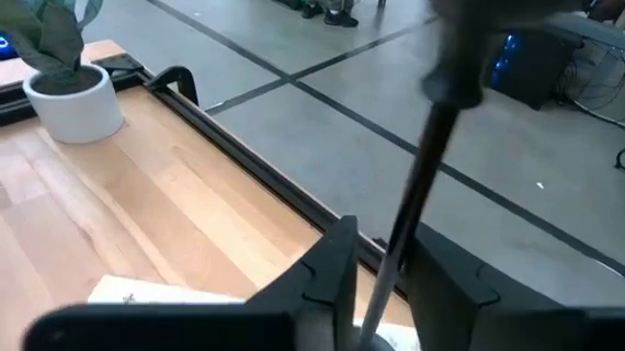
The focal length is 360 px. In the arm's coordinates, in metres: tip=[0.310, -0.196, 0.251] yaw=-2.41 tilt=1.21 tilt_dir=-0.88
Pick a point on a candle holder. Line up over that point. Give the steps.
Candle holder: at (408, 213)
Spot straight below the gripper: below the image
Offset right in the image ≈ 0.001 m
Offset up in the image ≈ -0.011 m (measured in the arm's xy plane; from this camera angle, the point appears above the landing spot)
Image right, in the arm's axes = (cos(yaw), sin(yaw)) = (cos(-2.41), sin(-2.41)) = (-0.744, -0.668)
Image up, in the arm's axes = (-sin(yaw), cos(yaw)) = (0.668, -0.744)
Move = offset right × image right + offset up × image up = 0.001 × (-0.744, -0.668) + (-0.011) × (0.668, -0.744) = (-0.008, 0.008) m
Target = tip + move = (0.310, -0.196) + (-0.008, 0.008) = (0.302, -0.188) m
Length of the move = √((-0.008)² + 0.008²) = 0.011 m
Already lined up (within 0.02 m)? 0.011 < 0.02, so yes
